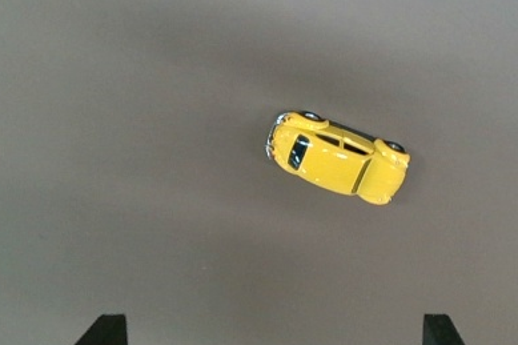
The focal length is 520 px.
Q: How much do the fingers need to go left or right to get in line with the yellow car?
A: right by 2.9cm
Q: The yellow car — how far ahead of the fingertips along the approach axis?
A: 20.9cm
